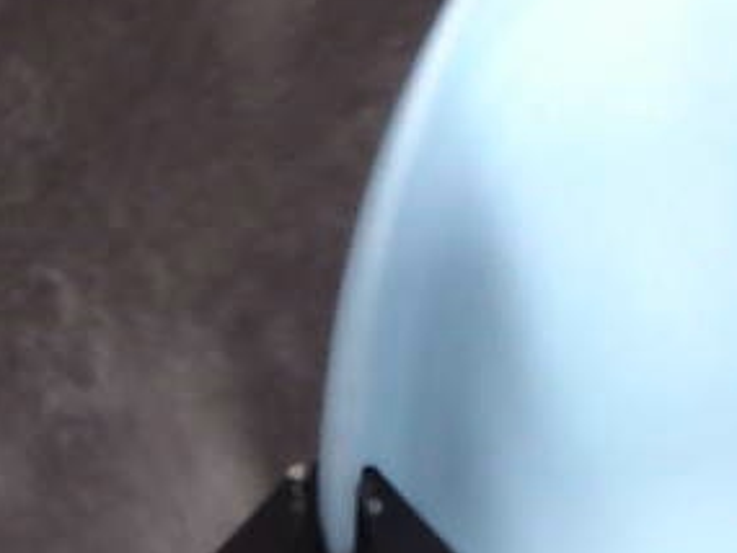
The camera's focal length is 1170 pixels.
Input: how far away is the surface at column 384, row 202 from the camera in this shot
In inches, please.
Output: The depth is 5.2 inches.
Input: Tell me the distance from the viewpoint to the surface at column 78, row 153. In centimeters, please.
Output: Roughly 18.3 centimeters.
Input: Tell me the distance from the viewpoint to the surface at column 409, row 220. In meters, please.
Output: Its depth is about 0.145 meters.
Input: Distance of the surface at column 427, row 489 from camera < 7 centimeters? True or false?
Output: false
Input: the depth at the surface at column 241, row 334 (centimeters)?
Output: 18.2 centimeters from the camera.
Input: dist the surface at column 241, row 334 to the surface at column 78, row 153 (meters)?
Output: roughly 0.038 meters
